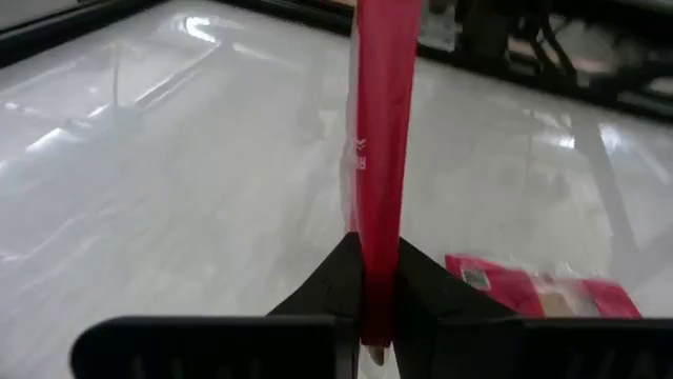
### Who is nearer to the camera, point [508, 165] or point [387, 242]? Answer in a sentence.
The closer one is point [387, 242].

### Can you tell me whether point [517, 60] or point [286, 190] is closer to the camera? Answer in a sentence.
It's point [286, 190].

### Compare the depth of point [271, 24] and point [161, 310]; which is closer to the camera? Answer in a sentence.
Point [161, 310] is closer to the camera.

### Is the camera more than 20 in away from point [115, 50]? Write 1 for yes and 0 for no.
0

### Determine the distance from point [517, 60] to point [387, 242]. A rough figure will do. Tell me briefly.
Roughly 16 in.

